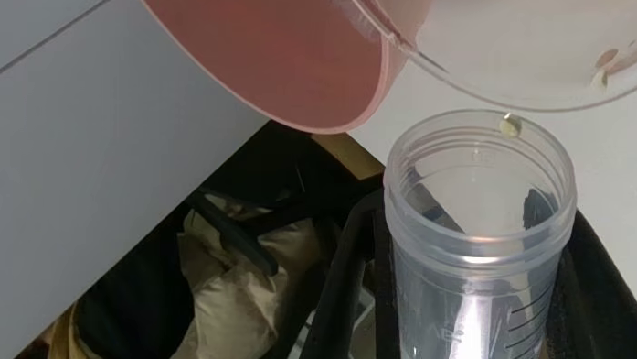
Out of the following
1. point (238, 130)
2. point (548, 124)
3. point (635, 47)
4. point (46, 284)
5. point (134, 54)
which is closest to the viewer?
point (635, 47)

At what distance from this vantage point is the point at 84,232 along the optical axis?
0.618 m

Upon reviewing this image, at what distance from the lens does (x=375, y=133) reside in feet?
1.257

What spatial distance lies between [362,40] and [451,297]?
0.176 meters

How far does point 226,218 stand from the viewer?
1029 millimetres

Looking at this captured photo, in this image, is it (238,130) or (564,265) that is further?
(238,130)

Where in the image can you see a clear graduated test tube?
(477, 298)

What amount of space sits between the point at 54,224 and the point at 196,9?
35.4 centimetres

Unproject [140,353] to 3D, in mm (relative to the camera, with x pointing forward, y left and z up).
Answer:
(991, 283, -284)

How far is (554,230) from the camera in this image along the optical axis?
94mm

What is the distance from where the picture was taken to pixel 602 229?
0.284 m

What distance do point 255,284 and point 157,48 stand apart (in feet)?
1.938

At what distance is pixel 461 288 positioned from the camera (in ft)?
0.324

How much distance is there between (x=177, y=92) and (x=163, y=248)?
0.482 metres

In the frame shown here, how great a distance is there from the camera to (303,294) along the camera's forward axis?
1.087 metres

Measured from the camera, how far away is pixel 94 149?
53.5 cm

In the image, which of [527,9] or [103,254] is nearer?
[527,9]

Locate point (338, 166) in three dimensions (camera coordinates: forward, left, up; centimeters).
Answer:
(119.2, -4.5, 2.5)
